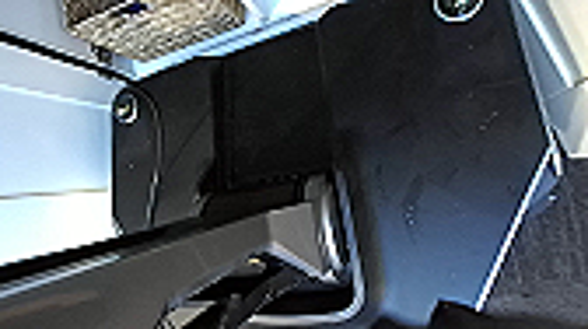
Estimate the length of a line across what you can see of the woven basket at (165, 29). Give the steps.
Actual span ≈ 31.8 cm
Endpoints: (68, 29), (229, 29)
Apparent span = 229 - 68 = 161 px
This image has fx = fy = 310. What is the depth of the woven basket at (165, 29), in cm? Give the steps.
Depth = focal length * actual span / apparent span = 310 * 31.8 / 161 = 61.2 cm
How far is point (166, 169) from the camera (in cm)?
51.2
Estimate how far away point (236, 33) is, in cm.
69.9
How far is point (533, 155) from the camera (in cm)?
32.8
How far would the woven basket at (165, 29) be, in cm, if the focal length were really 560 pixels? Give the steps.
Depth = focal length * actual span / apparent span = 560 * 31.8 / 161 = 110.6 cm
